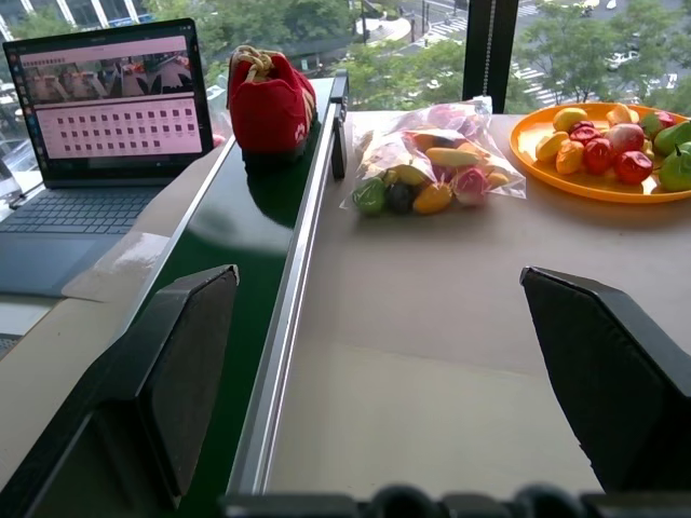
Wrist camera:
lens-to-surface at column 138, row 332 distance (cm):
6.8
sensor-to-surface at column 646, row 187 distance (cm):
37.7
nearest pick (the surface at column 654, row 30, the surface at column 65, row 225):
surface at column 65, row 225
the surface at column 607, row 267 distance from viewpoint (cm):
31.5
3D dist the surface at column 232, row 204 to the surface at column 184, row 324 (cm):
24.4
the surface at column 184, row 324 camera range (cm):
7.0
